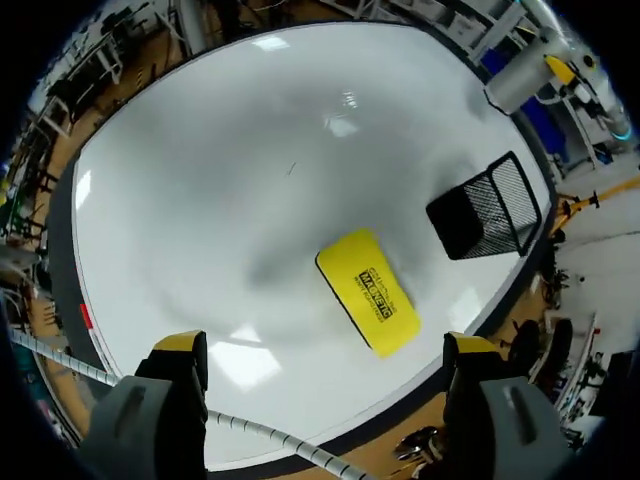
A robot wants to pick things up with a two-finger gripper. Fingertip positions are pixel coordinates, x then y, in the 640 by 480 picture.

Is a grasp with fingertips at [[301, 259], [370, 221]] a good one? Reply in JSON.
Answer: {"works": false, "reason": "off_balance"}

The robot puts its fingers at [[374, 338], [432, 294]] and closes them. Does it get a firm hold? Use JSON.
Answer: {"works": false, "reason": "finger_hits_object"}

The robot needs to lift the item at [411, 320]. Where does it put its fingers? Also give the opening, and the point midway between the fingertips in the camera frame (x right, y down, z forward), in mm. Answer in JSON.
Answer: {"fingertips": [[334, 317], [397, 273]], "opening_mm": 71, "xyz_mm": [38, 45, 184]}

